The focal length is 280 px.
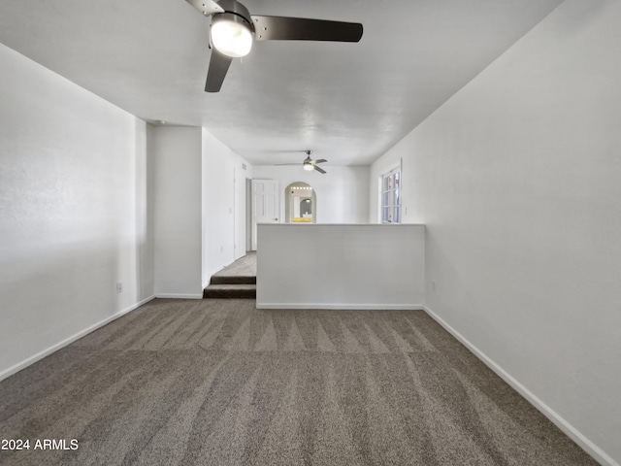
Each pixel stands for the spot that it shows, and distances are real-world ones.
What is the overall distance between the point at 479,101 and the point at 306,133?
243 centimetres

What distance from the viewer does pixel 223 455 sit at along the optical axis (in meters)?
1.44

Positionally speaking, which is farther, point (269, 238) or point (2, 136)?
point (269, 238)

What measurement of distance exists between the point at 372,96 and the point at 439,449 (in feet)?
9.76

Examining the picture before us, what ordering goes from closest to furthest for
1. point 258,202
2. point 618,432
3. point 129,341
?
point 618,432
point 129,341
point 258,202

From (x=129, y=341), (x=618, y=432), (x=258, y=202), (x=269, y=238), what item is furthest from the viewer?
(x=258, y=202)

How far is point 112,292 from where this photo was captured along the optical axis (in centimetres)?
327

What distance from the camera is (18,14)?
1737mm

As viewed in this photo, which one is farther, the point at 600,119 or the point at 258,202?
the point at 258,202

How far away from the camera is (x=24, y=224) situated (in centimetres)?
228

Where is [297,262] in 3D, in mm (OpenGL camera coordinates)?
(-177, -399, -3738)

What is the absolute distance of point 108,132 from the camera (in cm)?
316

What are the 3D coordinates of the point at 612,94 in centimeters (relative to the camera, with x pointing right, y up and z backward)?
(151, 69, -138)

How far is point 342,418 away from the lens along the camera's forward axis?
5.59 ft

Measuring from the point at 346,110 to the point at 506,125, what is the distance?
1.73 m

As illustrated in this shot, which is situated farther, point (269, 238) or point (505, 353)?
point (269, 238)

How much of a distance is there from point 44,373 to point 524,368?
3620mm

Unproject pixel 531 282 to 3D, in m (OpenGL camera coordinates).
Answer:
(1.51, -0.34, -1.89)

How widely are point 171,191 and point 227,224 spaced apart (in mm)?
1421

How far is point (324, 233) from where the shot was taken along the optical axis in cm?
372

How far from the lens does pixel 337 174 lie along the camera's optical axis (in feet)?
23.8

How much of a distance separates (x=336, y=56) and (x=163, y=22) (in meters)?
1.22

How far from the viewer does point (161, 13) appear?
5.63ft
